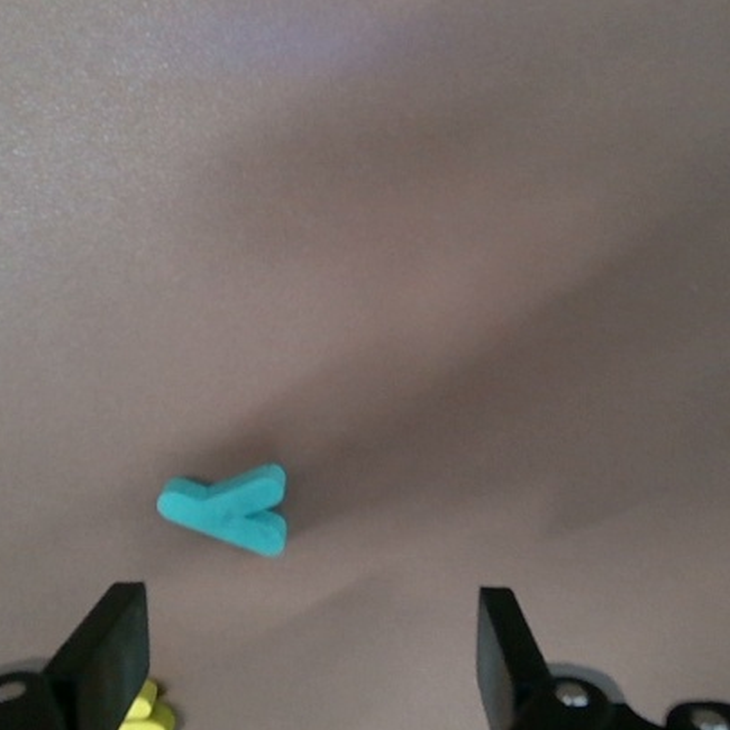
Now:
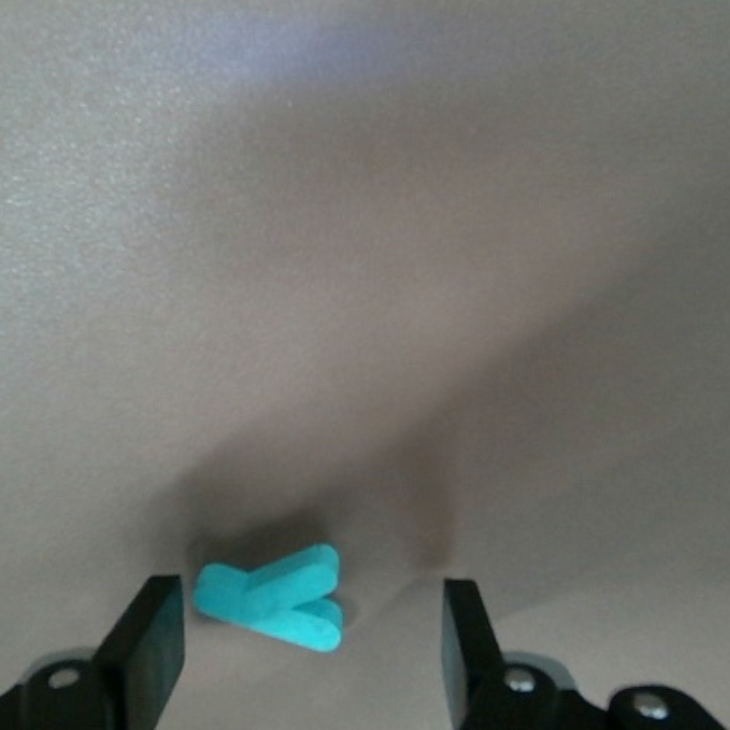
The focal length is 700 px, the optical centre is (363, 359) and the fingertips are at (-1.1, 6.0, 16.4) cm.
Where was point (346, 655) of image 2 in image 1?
[289, 560]
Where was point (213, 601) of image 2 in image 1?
[174, 508]
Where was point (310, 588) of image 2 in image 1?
[260, 500]
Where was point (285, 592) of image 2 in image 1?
[237, 502]
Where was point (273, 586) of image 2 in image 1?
[227, 497]
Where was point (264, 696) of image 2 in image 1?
[215, 597]
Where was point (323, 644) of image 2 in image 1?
[269, 549]
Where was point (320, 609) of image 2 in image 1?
[267, 518]
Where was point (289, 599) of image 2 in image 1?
[240, 509]
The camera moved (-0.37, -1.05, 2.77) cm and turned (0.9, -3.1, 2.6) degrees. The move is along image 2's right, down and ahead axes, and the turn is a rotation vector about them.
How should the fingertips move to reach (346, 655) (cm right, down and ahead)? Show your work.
Match in image 1: (289, 560)
Lens distortion: small
Corrected for the turn = (289, 560) rotated by (-0.9, 3.1, -2.6) degrees = (336, 573)
Shift in y = 573 − 655 = -82 px
Pixels from centre = 573 − 359 = 214 px
Depth = (focal length × move down − pixels from centre × move ahead) ÷ shift = (700 × (-1.05) − 214 × 2.77) ÷ (-82) = (-735 − 592.78) ÷ (-82) = -1327.78 ÷ (-82) = 16.2 cm
Right of the camera = (x − centre x) × depth ÷ focal length = (346 − 363) × 16.2 ÷ 700 = -0.4 cm
Down from the camera = (y − centre y) × depth ÷ focal length = (655 − 359) × 16.2 ÷ 700 = 6.9 cm
From the fingertips = (right, down, depth) − fingertips = (-0.4, 6.9, 16.2) − (-1.1, 6.0, 16.4) = (0.7, 0.9, -0.2) cm
Between the fingers? yes
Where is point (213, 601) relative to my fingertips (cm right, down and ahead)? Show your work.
Match in image 1: (174, 508)
Lens distortion: small
Corrected for the turn = (174, 508) rotated by (-0.9, 3.1, -2.6) degrees = (221, 525)
Shift in y = 525 − 601 = -76 px
Pixels from centre = 525 − 359 = 166 px
Depth = (focal length × move down − pixels from centre × move ahead) ÷ shift = (700 × (-1.05) − 166 × 2.77) ÷ (-76) = (-735 − 459.82) ÷ (-76) = -1194.82 ÷ (-76) = 15.7 cm
Right of the camera = (x − centre x) × depth ÷ focal length = (213 − 363) × 15.7 ÷ 700 = -3.4 cm
Down from the camera = (y − centre y) × depth ÷ focal length = (601 − 359) × 15.7 ÷ 700 = 5.4 cm
From the fingertips = (right, down, depth) − fingertips = (-3.4, 5.4, 15.7) − (-1.1, 6.0, 16.4) = (-2.3, -0.6, -0.7) cm
Between the fingers? maybe
